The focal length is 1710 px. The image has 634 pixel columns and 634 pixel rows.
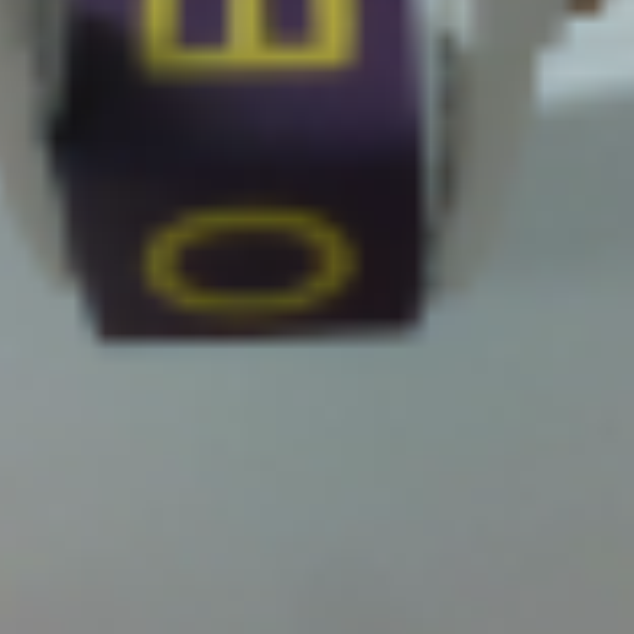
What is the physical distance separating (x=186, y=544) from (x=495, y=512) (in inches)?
2.44

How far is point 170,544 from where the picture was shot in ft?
1.120

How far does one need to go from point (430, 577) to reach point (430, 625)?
0.013 meters

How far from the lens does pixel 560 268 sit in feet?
0.947

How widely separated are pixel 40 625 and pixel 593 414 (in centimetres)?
12.7

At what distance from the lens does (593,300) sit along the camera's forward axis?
0.292m

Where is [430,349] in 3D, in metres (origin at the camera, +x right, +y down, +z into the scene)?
(0.020, 0.006, 0.307)

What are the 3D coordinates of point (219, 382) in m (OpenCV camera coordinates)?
(-0.018, 0.012, 0.318)

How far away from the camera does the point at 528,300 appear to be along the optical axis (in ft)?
0.967

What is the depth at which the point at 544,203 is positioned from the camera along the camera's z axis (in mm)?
281

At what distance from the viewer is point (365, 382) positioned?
313 mm

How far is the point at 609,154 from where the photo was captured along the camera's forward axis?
0.274m

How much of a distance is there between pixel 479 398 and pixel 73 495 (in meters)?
0.084

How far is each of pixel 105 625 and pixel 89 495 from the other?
0.034m

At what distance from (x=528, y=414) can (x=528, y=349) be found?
0.047 feet

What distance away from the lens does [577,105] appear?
27.1 cm

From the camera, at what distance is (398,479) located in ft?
1.061

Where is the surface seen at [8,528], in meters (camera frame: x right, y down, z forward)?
(-0.062, 0.042, 0.345)
